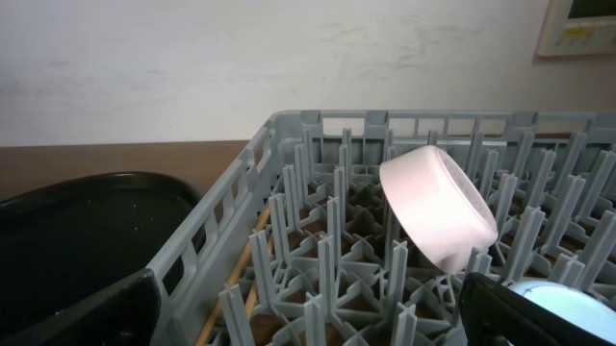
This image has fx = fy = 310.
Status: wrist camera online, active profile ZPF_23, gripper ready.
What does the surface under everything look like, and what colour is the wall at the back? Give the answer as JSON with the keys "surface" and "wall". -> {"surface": "brown, wood-like", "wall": "white"}
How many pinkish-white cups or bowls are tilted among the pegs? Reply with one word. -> One
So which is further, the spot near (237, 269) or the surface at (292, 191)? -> The surface at (292, 191).
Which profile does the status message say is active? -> Profile ZPF_23
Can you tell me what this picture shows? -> A grey plastic dish rack with upright pegs holds a tilted pale pink bowl or cup and another pale, round-rimmed item, with a round black object to the left and a white wall behind.
